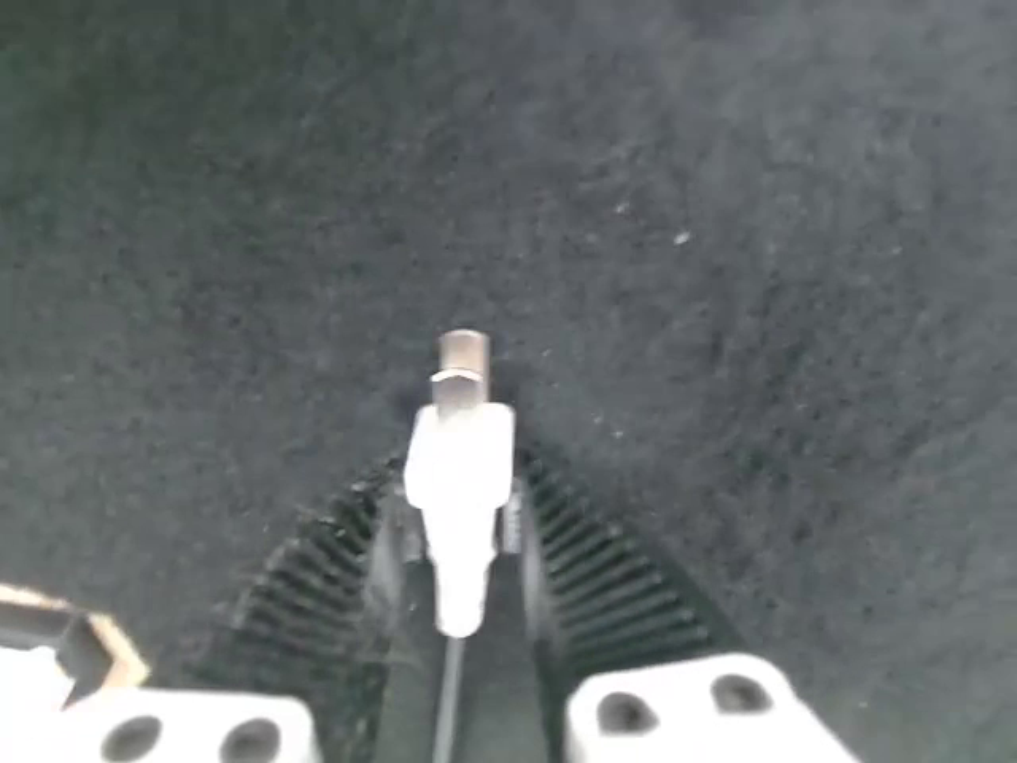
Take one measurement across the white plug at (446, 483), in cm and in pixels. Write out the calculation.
True size ≈ 1.7 cm
Endpoints: (404, 474), (508, 496)
Size in the image = √((508 - 404)² + (496 - 474)²) = 106 px
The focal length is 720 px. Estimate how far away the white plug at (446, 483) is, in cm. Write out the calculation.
Distance = focal length · true size / size in the image = 720 · 1.7 / 106 = 11.5 cm
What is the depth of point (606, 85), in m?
0.102
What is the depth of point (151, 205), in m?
0.104
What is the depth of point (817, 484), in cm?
13.1
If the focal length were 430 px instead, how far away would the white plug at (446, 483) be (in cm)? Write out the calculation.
Distance = focal length · true size / size in the image = 430 · 1.7 / 106 = 6.9 cm
